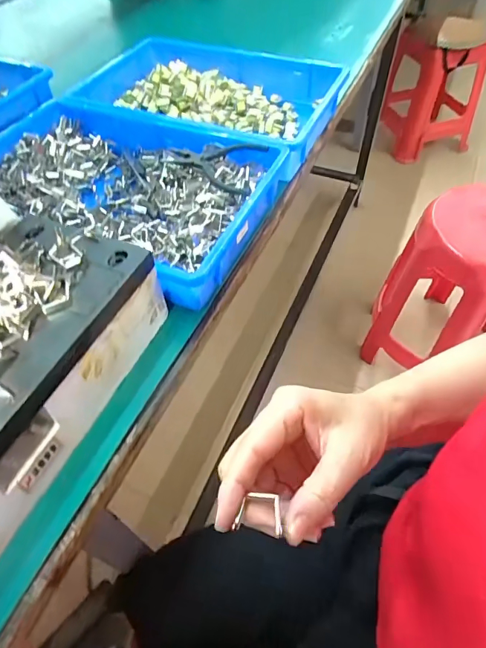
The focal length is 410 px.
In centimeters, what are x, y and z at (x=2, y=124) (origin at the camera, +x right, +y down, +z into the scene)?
(-34.5, -28.6, 59.5)

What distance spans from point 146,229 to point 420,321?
110.1cm

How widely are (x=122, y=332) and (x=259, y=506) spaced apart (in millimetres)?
193

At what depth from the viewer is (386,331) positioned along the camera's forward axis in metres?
1.093

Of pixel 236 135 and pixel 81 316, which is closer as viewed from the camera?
pixel 81 316

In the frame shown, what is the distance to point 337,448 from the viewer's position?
247 mm

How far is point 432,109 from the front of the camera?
1.757 metres

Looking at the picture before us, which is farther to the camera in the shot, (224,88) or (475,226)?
(475,226)

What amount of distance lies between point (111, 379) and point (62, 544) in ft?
0.419

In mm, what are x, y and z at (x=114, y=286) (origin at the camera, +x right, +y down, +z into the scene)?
(-101, -30, 328)

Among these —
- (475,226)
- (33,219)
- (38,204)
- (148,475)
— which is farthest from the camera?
(148,475)

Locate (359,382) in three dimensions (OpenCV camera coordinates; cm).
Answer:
(34.5, 17.3, 122.9)

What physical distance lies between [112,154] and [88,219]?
0.156 m

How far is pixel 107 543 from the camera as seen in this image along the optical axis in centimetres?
51.1

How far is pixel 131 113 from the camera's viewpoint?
0.558 meters

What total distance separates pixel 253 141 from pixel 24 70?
41.5cm

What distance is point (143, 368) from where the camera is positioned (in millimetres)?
396

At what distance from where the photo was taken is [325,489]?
23.0 cm

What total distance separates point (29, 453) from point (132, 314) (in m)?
0.133

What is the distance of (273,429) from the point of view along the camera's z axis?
0.242 m

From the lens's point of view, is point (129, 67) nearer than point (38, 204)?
No

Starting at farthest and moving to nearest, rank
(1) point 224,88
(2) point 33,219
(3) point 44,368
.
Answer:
1. (1) point 224,88
2. (2) point 33,219
3. (3) point 44,368

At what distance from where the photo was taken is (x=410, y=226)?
203.5 cm
